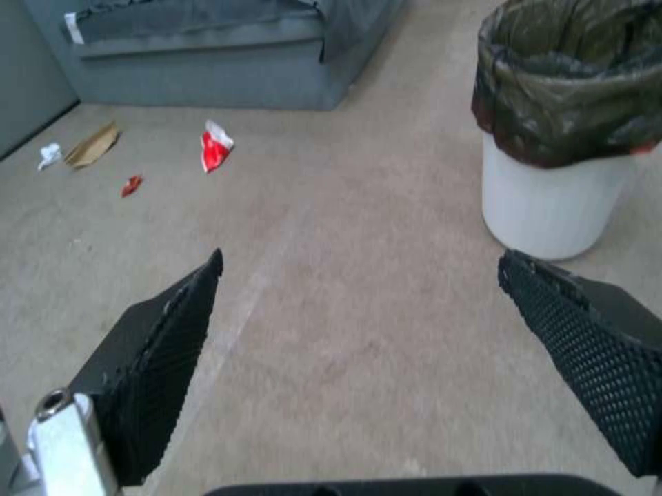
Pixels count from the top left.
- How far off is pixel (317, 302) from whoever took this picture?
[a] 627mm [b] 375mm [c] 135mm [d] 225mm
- a
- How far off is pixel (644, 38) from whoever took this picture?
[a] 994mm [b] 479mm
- b
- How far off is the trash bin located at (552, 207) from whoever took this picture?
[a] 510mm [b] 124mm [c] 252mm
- a
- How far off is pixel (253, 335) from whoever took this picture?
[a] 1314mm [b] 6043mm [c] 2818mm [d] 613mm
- d
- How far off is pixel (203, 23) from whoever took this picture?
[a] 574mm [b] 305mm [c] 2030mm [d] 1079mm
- d
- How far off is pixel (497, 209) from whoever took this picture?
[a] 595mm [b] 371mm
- a
